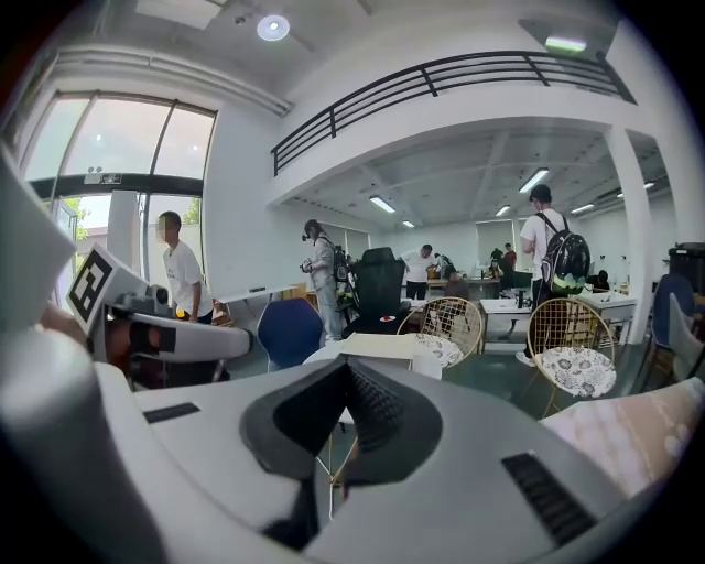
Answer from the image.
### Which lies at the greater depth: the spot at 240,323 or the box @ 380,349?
My answer is the spot at 240,323.

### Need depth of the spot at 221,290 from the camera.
I'd estimate 7.4 ft.

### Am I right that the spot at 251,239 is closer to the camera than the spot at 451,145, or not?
Nope

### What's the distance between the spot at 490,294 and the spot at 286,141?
About 17.5 ft apart.

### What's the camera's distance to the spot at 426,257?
Approximately 9.4 ft.

